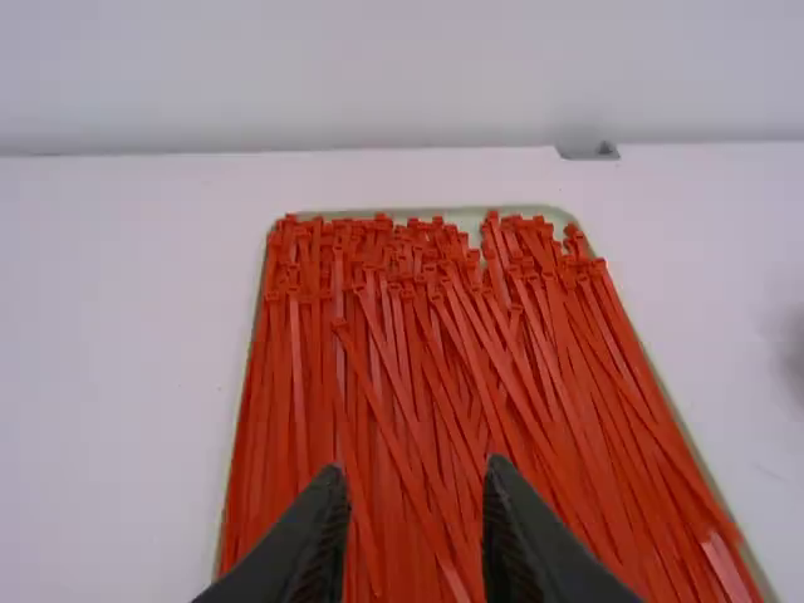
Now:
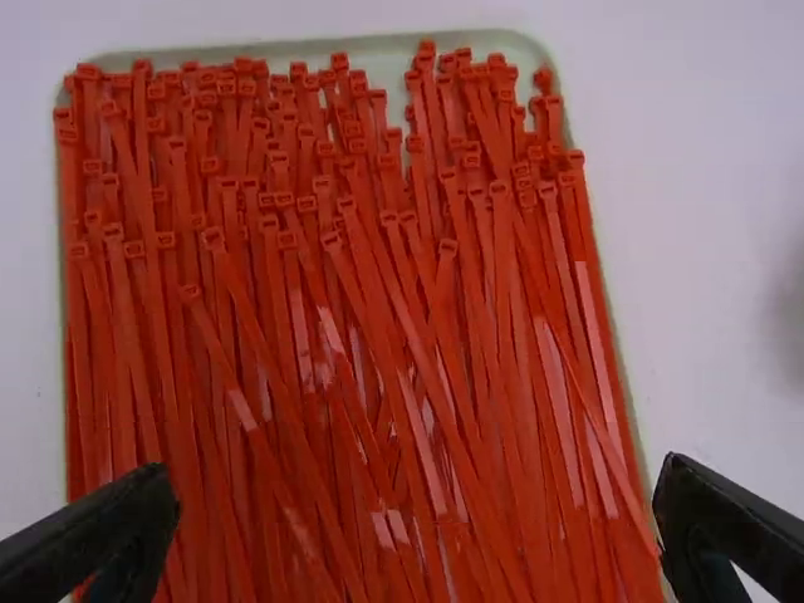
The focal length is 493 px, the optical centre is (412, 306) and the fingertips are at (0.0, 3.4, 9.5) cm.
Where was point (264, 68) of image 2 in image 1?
[391, 222]
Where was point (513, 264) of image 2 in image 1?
[564, 318]
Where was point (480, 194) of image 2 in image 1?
[536, 279]
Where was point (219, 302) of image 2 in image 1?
[357, 327]
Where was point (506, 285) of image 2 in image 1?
[561, 330]
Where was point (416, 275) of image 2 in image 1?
[495, 322]
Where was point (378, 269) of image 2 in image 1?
[468, 316]
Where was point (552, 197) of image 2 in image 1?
[586, 283]
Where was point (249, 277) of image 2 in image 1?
[379, 316]
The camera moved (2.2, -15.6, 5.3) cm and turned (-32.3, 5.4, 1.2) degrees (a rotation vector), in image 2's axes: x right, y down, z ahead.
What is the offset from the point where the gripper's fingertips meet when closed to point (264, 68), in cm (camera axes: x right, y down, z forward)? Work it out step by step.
In image 1: (391, 222)
Lens distortion: small
Without the rotation = (391, 222) rotated by (32.3, -5.4, -1.2) degrees = (322, -140)
Parallax in y = -140 - 68 = -208 px
Pixels from centre = -140 - 306 = -446 px
Depth = (focal length × move down - pixels from centre × move ahead) / parallax = (493 × (-15.6) - (-446) × 5.3) / (-208) = (-7690.8 - (-2363.8)) / (-208) = -5327 / (-208) = 25.6 cm
Right of the camera ≈ -7.8 cm
Down from the camera ≈ -12.5 cm
Offset = (right, down, depth) - fingertips = (-7.8, -12.5, 25.6) - (0.0, 3.4, 9.5) = (-7.8, -15.9, 16.1) cm
Between the fingers? no
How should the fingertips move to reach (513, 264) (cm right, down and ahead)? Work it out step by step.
In image 1: (564, 318)
Lens distortion: small
Without the rotation = (564, 318) rotated by (32.3, -5.4, -1.2) degrees = (531, 11)
Parallax in y = 11 - 264 = -253 px
Pixels from centre = 11 - 306 = -295 px
Depth = (focal length × move down - pixels from centre × move ahead) / parallax = (493 × (-15.6) - (-295) × 5.3) / (-253) = (-7690.8 - (-1563.5)) / (-253) = -6127.3 / (-253) = 24.2 cm
Right of the camera = (x - centre x) × depth / focal length = (513 - 412) × 24.2 / 493 = 5.0 cm
Down from the camera = (y - centre y) × depth / focal length = (264 - 306) × 24.2 / 493 = -2.1 cm
Offset = (right, down, depth) - fingertips = (5.0, -2.1, 24.2) - (0.0, 3.4, 9.5) = (5.0, -5.5, 14.7) cm
Between the fingers? no
